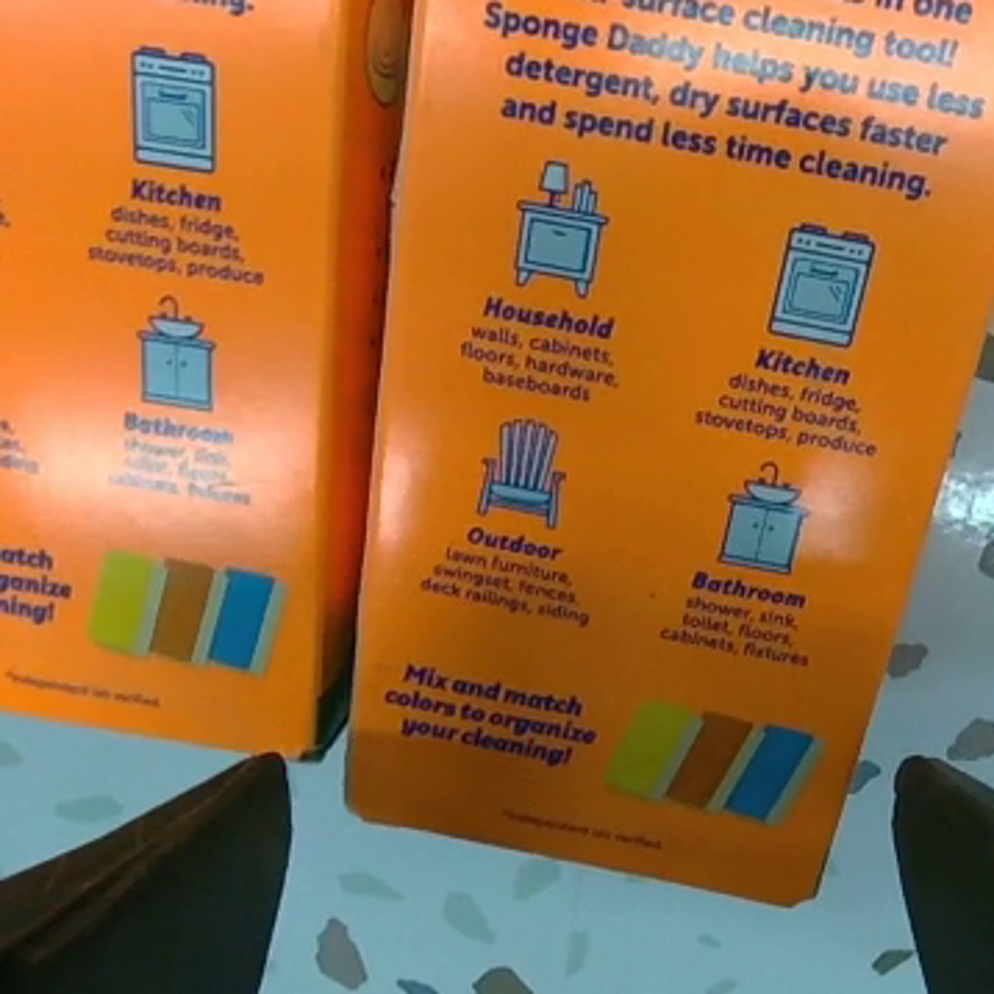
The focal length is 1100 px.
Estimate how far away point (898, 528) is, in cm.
13.4
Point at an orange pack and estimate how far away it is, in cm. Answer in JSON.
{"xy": [709, 209], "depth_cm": 12.2}
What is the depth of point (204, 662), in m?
0.15
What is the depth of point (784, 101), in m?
0.12
